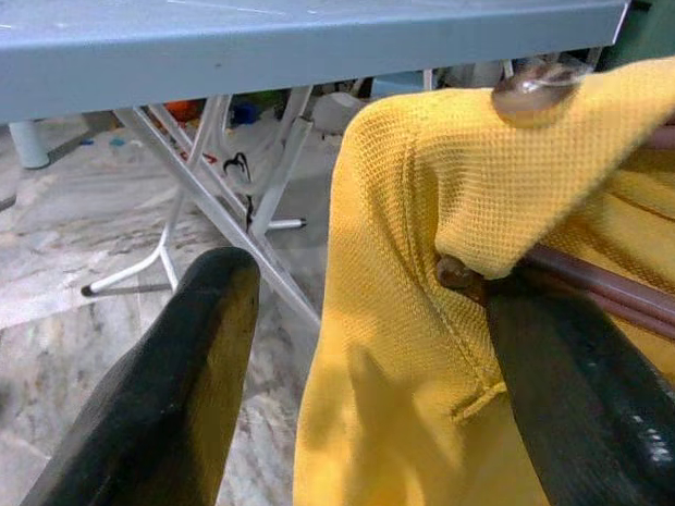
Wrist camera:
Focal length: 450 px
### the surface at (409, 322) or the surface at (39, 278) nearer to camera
the surface at (409, 322)

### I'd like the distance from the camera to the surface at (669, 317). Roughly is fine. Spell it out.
three inches

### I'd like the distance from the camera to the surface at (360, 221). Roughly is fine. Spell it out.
four inches

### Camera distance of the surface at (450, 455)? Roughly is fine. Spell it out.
five inches

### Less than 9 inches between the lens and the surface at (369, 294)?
yes

